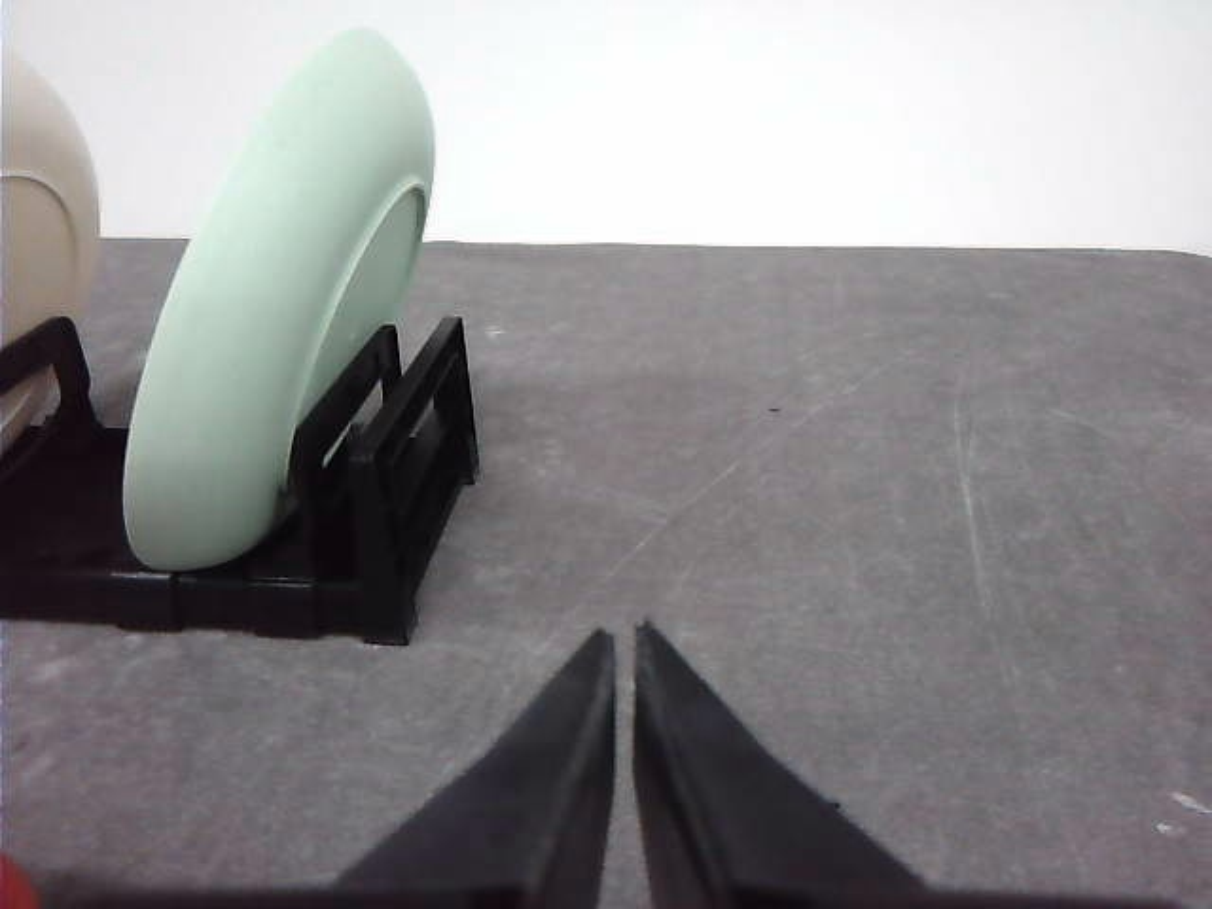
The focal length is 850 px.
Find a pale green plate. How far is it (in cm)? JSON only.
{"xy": [296, 266], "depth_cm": 23.0}
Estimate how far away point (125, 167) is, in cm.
69.3
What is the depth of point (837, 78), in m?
0.641
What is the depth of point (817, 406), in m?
0.461
